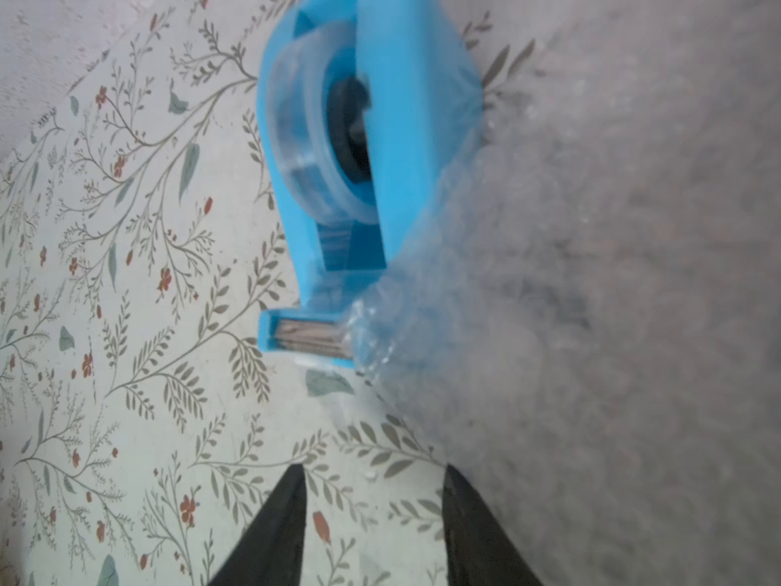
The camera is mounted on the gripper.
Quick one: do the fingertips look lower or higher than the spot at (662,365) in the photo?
lower
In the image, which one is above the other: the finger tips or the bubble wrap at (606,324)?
the bubble wrap at (606,324)
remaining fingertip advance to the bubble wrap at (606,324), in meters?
0.010 m
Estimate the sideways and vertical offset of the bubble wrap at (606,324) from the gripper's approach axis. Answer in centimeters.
right 5.8 cm / up 4.4 cm
